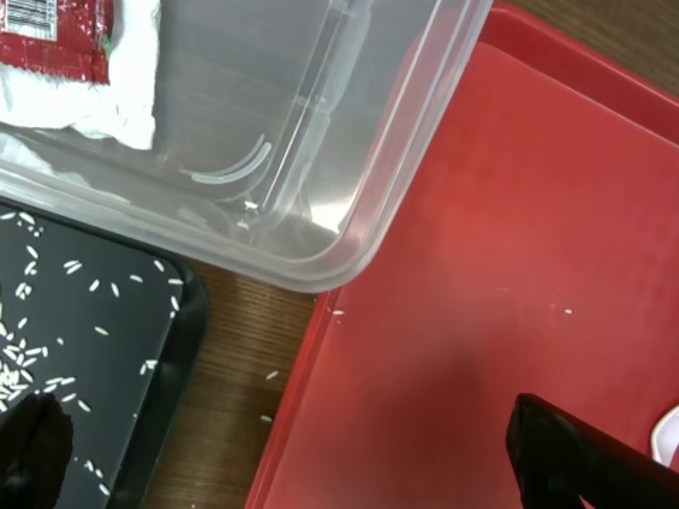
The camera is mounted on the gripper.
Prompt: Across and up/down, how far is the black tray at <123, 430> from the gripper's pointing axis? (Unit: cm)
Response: left 8.0 centimetres; down 10.1 centimetres

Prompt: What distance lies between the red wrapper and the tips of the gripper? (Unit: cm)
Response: 16.8 centimetres

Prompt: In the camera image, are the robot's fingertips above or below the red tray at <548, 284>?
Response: below

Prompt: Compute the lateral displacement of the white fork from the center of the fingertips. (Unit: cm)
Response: right 25.4 centimetres

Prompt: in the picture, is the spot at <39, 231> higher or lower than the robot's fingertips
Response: higher

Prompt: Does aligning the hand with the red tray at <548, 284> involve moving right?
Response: yes

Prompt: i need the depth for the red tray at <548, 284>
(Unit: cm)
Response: 26.6 centimetres

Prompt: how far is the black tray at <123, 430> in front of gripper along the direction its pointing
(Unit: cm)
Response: 9.1 centimetres

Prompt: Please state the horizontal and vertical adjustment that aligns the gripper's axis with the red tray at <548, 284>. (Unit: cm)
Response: right 15.1 centimetres; down 6.0 centimetres

